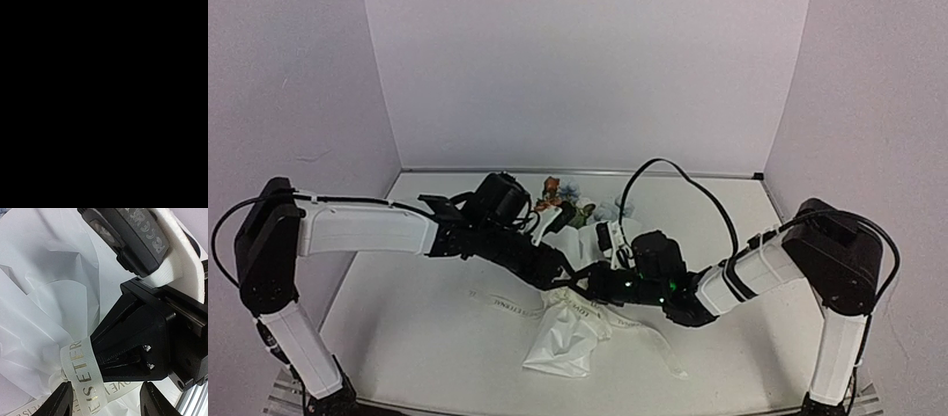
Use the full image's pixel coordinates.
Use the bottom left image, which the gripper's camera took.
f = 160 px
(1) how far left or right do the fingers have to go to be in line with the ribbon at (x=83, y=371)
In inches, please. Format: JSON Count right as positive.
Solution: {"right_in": -0.7}
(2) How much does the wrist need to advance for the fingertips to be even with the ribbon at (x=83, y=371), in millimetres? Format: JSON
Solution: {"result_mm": 9}
